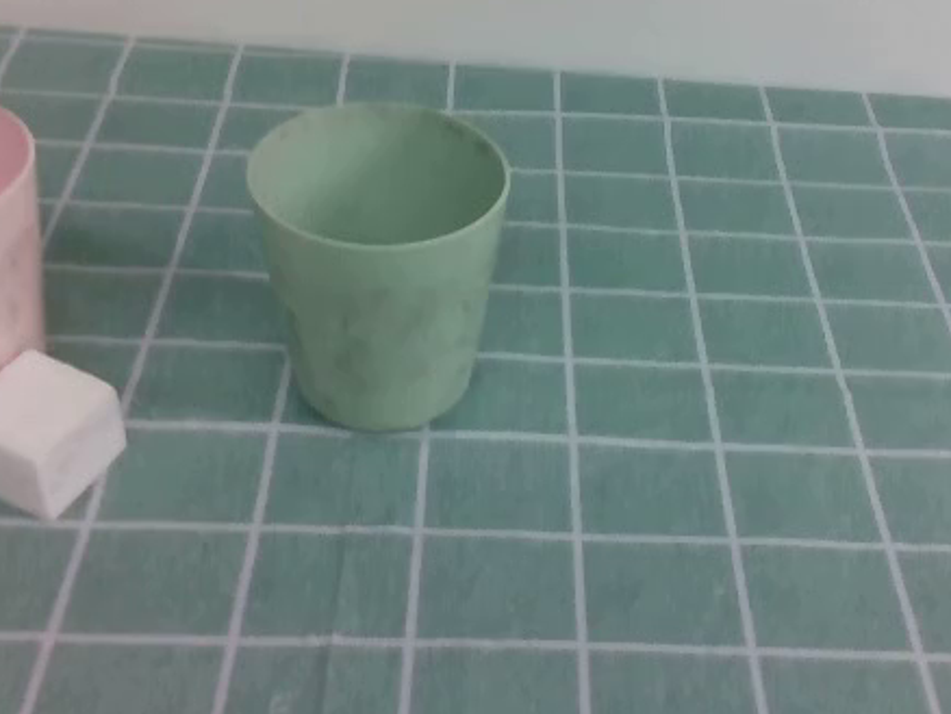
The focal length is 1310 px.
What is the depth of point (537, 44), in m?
0.637
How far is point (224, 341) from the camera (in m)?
0.465
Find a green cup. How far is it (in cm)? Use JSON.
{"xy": [383, 289], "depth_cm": 37.8}
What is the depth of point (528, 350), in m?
0.478
